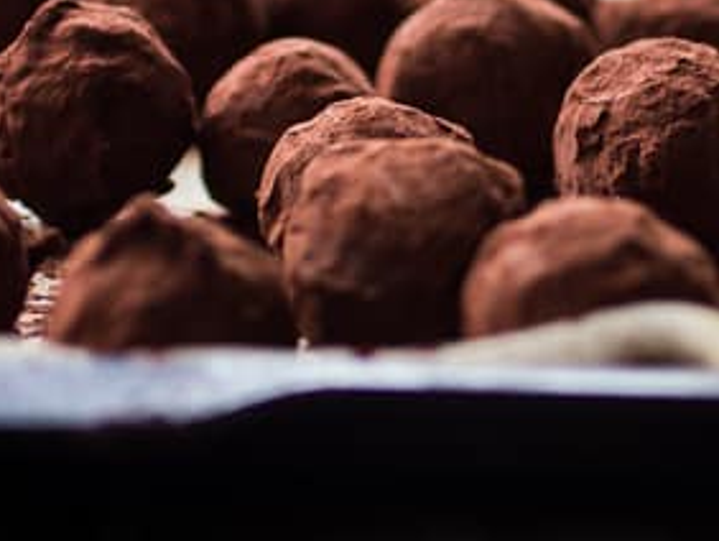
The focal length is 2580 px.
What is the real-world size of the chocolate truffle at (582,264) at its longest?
approximately 0.027 m
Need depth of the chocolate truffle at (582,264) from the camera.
approximately 0.287 m
